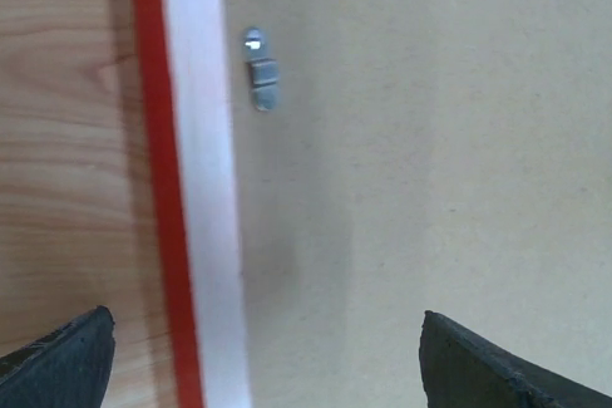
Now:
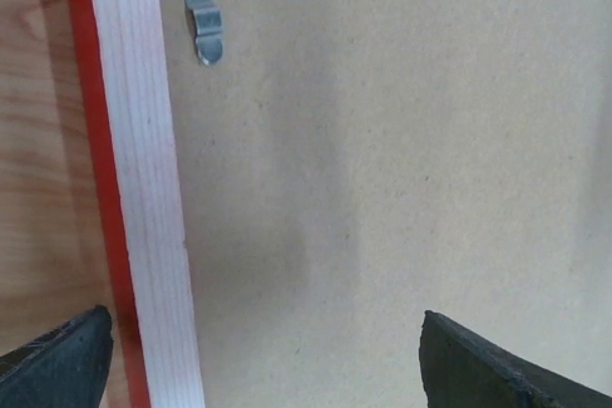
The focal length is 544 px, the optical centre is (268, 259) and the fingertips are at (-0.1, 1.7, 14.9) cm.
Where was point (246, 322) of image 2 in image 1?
[285, 346]
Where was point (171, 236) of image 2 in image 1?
[229, 267]
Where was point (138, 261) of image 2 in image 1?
[200, 291]
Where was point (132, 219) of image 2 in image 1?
[197, 252]
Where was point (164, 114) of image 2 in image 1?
[226, 158]
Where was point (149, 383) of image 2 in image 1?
[205, 405]
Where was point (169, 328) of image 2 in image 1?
[224, 353]
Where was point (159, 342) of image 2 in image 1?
[215, 366]
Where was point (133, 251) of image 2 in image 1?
[196, 283]
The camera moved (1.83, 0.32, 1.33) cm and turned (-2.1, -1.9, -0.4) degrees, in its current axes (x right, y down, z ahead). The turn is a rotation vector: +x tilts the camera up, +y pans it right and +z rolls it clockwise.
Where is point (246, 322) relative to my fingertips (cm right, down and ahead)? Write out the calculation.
Match in image 1: (285, 346)
Lens distortion: small
Corrected for the turn = (285, 346) rotated by (2.1, 1.9, 0.4) degrees = (302, 326)
Disparity in x = 302 - 246 = 56 px
Pixels from centre = 302 - 268 = 34 px
Depth = (focal length * move right - pixels from centre * move ahead) / disparity = (544 * 1.83 - 34 * 1.33) / 56 = (995.52 - 45.22) / 56 = 950.3 / 56 = 17.0 cm
Right of the camera = (x - centre x) * depth / focal length = (246 - 268) * 17.0 / 544 = -0.7 cm
Down from the camera = (y - centre y) * depth / focal length = (322 - 259) * 17.0 / 544 = 2.0 cm
From the fingertips = (right, down, depth) - fingertips = (-0.7, 2.0, 17.0) - (-0.1, 1.7, 14.9) = (-0.6, 0.3, 2.1) cm
Would closing now pinch that exact spot? maybe
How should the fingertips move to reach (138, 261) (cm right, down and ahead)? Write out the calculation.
Match in image 1: (200, 291)
Lens distortion: small
Corrected for the turn = (200, 291) rotated by (2.1, 1.9, 0.4) degrees = (218, 271)
Disparity in x = 218 - 138 = 80 px
Pixels from centre = 218 - 268 = -50 px
Depth = (focal length * move right - pixels from centre * move ahead) / disparity = (544 * 1.83 - (-50) * 1.33) / 80 = (995.52 - (-66.5)) / 80 = 1062.02 / 80 = 13.3 cm
Right of the camera = (x - centre x) * depth / focal length = (138 - 268) * 13.3 / 544 = -3.2 cm
Down from the camera = (y - centre y) * depth / focal length = (261 - 259) * 13.3 / 544 = 0.0 cm
From the fingertips = (right, down, depth) - fingertips = (-3.2, 0.0, 13.3) - (-0.1, 1.7, 14.9) = (-3.1, -1.7, -1.6) cm
Would closing now pinch that exact spot? no
